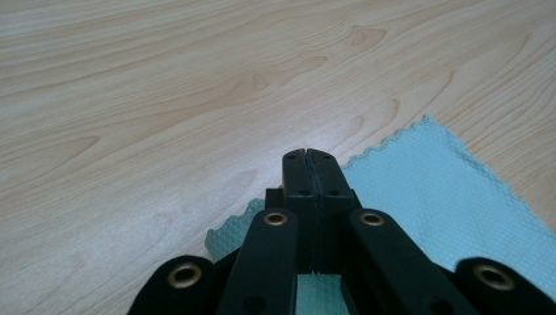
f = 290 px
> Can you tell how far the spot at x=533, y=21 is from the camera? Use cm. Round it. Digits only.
28
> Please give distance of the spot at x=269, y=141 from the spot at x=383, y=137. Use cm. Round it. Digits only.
8
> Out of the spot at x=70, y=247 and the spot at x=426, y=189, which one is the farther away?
spot at x=426, y=189
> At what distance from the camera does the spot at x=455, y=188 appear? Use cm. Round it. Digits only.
17
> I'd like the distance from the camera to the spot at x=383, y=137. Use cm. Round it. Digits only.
19
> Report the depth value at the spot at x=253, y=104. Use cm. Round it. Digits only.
19
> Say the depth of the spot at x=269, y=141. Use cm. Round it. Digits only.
18
